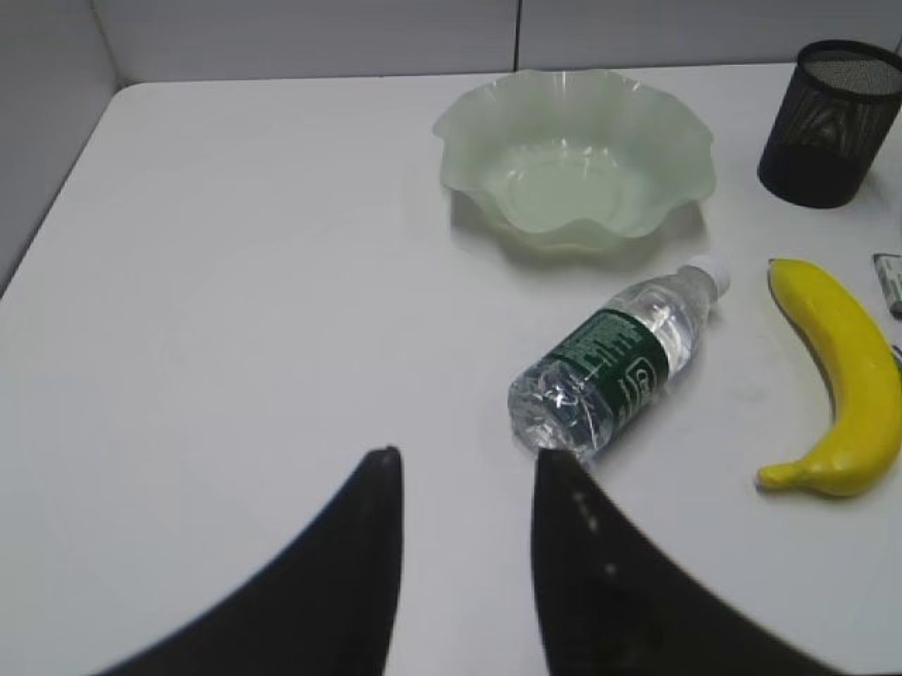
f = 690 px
Does the bottle measure less than 2cm from side to side?
[1] No
[2] Yes
=> [1]
The bottle is how far from the camera?
[1] 102.1cm
[2] 37.3cm
[3] 169.0cm
[4] 61.8cm
=> [2]
